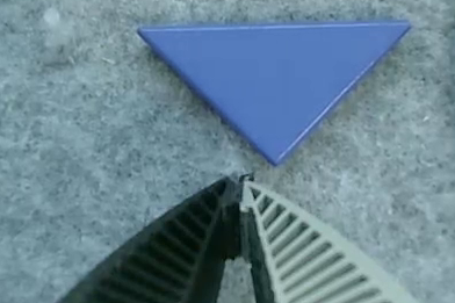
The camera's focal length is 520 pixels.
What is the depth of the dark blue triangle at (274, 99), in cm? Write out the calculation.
Physical size ~ 3.1 cm
Opposite edges: (273, 25), (276, 164)
Size in pixels = sqrt((276 - 273)**2 + (164 - 25)**2) = 139 px
Distance = focal length * physical size / size in pixels = 520 * 3.1 / 139 = 11.6 cm
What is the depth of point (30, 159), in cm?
12.9
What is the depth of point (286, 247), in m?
0.100
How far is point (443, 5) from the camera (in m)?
0.126
